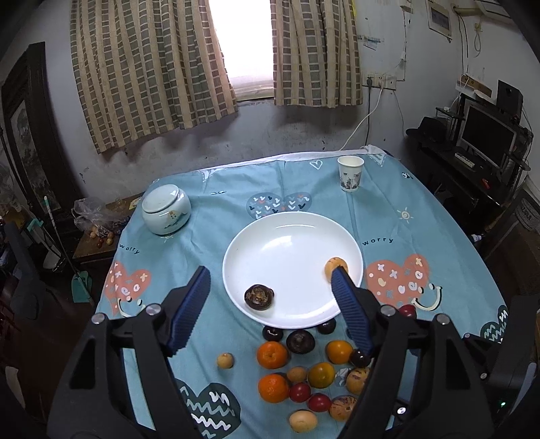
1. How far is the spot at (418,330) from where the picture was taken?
about 5.9 cm
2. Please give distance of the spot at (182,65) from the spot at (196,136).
about 42.3 cm
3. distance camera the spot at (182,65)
about 69.4 cm
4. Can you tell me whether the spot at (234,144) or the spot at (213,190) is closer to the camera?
the spot at (213,190)
